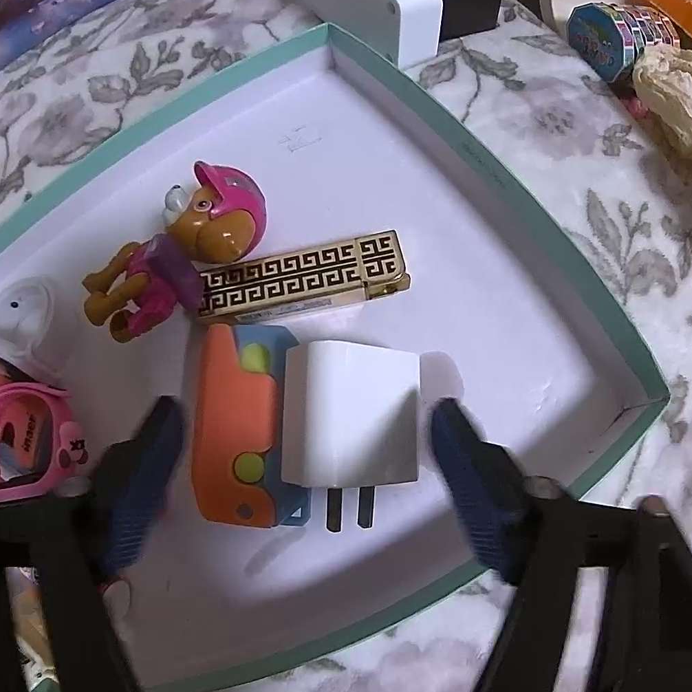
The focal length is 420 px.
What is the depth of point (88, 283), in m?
0.144
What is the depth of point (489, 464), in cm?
7.8
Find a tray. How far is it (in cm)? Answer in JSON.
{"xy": [350, 150], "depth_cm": 19.0}
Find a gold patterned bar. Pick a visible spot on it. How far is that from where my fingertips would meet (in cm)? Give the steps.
Where the fingertips would meet: pixel (305, 404), depth ~ 12.9 cm
Gold patterned bar: pixel (362, 268), depth ~ 15.1 cm
Ahead = object depth - fingertip depth = 15.1 - 12.9 = 2.2 cm
Right of the fingertips ~ 2.0 cm
Down from the fingertips ~ -4.4 cm
Distance = sqrt(ahead**2 + right**2 + down**2) = sqrt(2.2**2 + 2.0**2 + (-4.4)**2) = 5.3 cm
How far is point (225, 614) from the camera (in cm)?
12.6
